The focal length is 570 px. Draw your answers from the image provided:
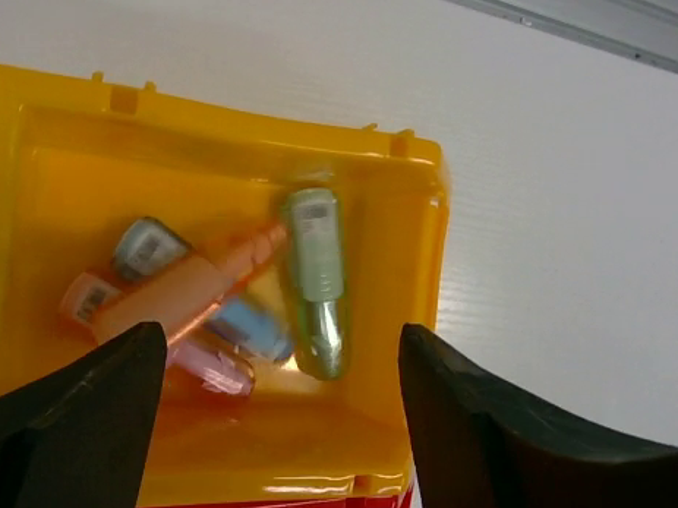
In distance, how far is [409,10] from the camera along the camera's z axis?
0.923 feet

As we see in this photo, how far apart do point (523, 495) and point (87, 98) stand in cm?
14.3

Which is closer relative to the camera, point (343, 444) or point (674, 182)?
point (343, 444)

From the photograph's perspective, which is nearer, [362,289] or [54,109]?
[54,109]

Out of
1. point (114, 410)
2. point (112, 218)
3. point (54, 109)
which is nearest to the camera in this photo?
point (114, 410)

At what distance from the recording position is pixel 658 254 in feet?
1.174

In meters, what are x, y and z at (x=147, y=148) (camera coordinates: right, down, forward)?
(-0.067, -0.037, 0.196)

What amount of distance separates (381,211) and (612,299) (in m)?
0.173

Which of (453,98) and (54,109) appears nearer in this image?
(54,109)

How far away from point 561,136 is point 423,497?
25.4 cm

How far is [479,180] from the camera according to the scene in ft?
0.989

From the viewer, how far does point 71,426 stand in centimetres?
8.8

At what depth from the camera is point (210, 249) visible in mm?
223

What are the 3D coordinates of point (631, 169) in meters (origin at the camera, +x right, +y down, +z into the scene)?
(0.170, -0.049, 0.345)

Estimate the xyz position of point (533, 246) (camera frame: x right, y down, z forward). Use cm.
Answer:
(10.5, -0.4, 31.8)

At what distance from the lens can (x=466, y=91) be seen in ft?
0.972

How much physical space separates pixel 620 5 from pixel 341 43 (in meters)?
0.199

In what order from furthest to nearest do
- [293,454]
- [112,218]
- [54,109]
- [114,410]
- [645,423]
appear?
[645,423] → [112,218] → [293,454] → [54,109] → [114,410]

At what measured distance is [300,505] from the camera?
18.0cm

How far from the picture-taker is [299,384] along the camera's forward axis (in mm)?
256

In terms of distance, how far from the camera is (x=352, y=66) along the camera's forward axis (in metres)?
0.270

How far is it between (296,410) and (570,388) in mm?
173

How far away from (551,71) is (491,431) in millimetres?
283
